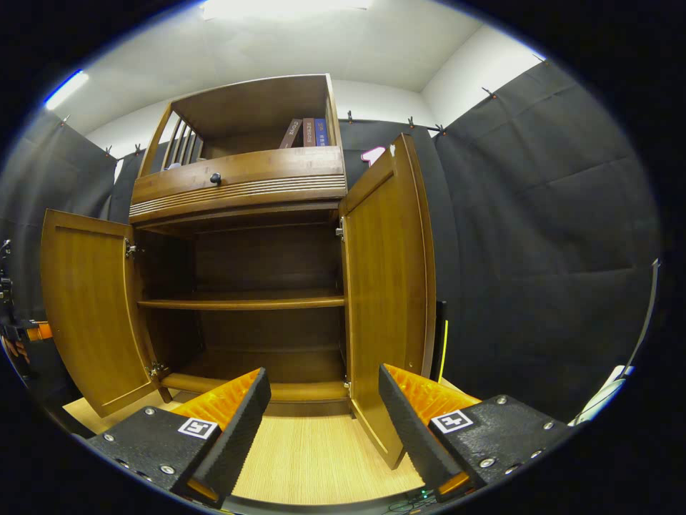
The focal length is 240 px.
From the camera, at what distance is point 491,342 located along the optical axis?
0.84m

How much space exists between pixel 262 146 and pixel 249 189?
555mm

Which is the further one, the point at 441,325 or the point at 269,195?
the point at 269,195

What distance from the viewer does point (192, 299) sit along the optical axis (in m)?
0.48

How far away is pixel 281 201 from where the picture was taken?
0.46 m

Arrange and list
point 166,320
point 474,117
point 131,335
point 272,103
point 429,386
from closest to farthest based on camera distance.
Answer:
point 429,386, point 131,335, point 166,320, point 272,103, point 474,117

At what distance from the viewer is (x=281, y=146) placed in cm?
66.8

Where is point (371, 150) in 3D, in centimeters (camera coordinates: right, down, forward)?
(16.3, -62.8, 106.6)

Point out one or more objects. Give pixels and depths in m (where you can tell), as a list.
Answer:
- light wooden tabletop (309, 457)
- brown wooden shoe cabinet (239, 182): 0.452 m

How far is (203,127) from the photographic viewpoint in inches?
27.41

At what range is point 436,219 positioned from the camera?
1.06m

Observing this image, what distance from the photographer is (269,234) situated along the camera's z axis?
77.0 centimetres

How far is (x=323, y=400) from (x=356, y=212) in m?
0.48

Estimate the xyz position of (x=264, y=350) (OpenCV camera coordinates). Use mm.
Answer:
(-282, 389, 744)

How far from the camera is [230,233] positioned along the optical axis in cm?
75.3

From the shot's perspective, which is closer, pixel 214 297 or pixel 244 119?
pixel 214 297

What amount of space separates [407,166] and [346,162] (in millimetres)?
942

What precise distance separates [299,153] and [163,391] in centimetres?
85.3
